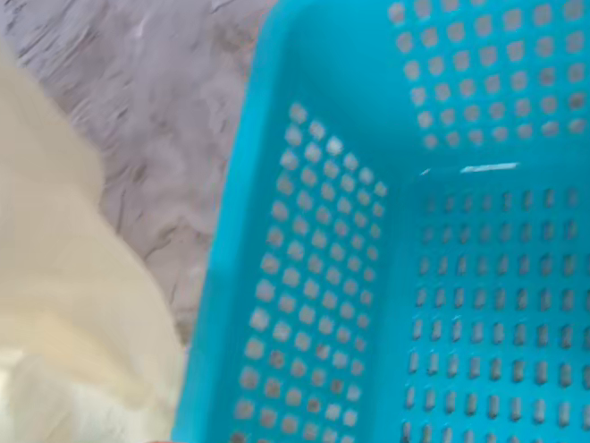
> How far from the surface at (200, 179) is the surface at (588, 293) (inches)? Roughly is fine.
The Euclidean distance from the surface at (588, 293) to the surface at (200, 179) measures 9 in.
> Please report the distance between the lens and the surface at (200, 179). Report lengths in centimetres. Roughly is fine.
The surface at (200, 179) appears at a camera distance of 38 cm.
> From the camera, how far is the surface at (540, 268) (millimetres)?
The z-distance from the camera to the surface at (540, 268) is 270 mm.
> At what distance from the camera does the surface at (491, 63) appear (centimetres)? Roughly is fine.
The surface at (491, 63) sits 26 cm from the camera.
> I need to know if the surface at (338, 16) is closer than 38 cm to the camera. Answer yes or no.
Yes
